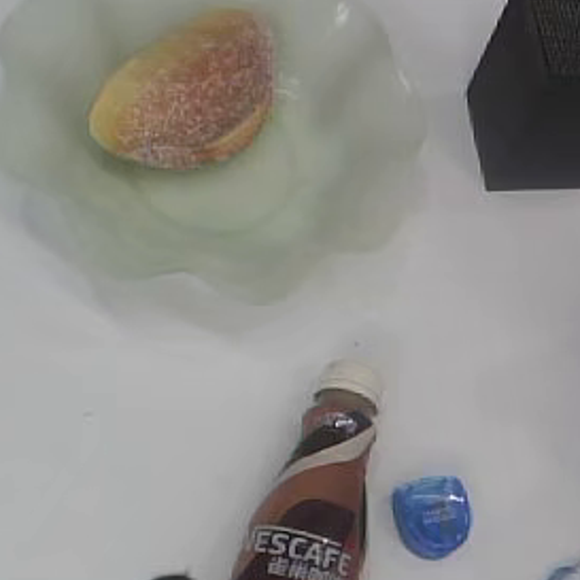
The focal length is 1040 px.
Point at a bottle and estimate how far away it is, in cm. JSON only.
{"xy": [298, 572], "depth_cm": 45.5}
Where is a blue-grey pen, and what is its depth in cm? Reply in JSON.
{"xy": [566, 578], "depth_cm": 53.6}
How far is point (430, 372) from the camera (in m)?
0.569
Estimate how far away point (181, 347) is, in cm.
54.1
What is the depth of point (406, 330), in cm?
57.5
